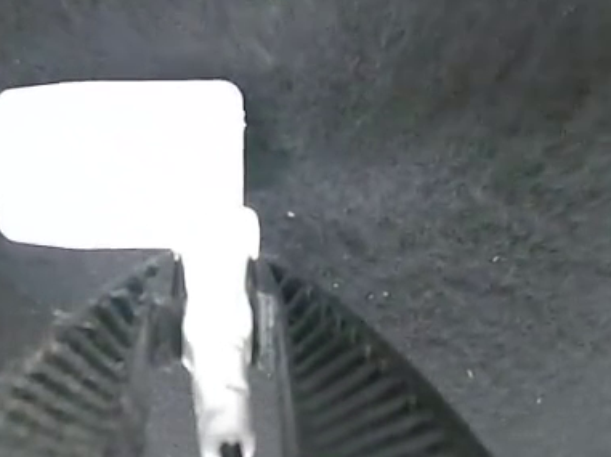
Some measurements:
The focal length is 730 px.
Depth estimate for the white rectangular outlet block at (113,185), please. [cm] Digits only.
13.6

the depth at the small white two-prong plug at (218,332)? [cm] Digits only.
12.2

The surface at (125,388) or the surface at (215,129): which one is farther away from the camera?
surface at (215,129)

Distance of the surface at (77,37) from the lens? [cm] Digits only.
13.4

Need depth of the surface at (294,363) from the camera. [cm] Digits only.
10.6

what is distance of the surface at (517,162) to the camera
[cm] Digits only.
15.5

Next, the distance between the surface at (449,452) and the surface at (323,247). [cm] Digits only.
8.3

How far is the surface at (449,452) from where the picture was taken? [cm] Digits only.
8.9

